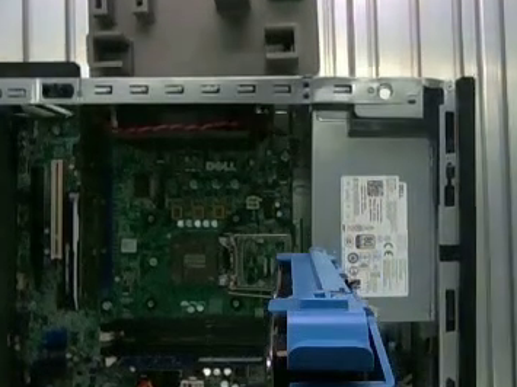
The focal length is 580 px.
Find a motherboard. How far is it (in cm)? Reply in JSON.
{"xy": [159, 218], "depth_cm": 50.9}
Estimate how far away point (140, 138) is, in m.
0.38
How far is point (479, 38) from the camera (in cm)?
53.9
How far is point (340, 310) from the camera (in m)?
0.14
